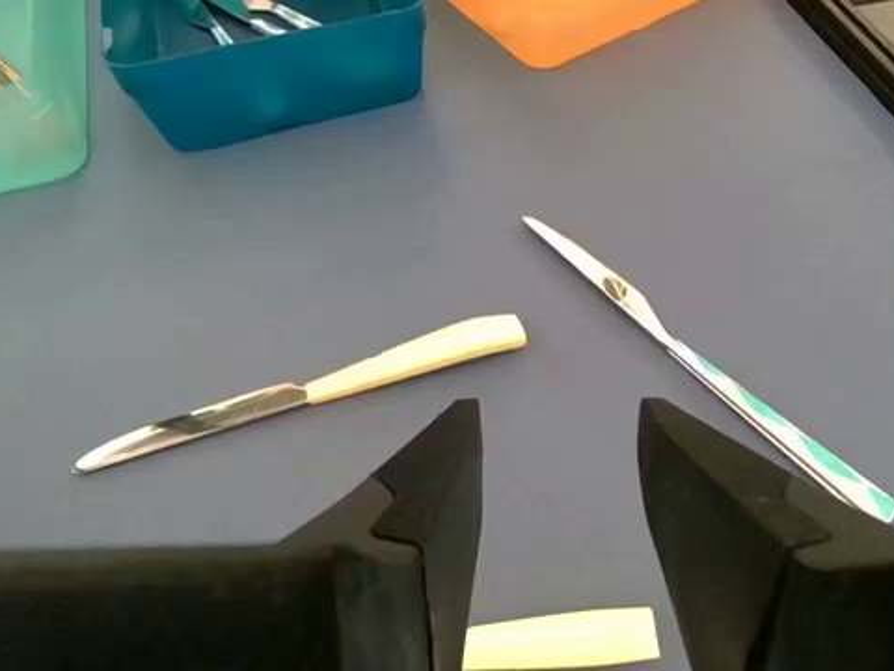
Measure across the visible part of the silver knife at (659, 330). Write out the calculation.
Actual size ~ 23.0 cm
Opposite edges: (523, 219), (891, 520)
Apparent size = sqrt((891 - 523)**2 + (520 - 219)**2) = 475 px
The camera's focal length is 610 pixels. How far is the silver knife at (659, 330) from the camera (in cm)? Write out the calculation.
Depth = focal length * actual size / apparent size = 610 * 23.0 / 475 = 29.5 cm
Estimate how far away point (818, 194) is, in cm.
36.5
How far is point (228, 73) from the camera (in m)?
0.343
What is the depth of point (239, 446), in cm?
28.2
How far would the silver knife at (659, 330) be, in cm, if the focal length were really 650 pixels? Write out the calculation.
Depth = focal length * actual size / apparent size = 650 * 23.0 / 475 = 31.5 cm
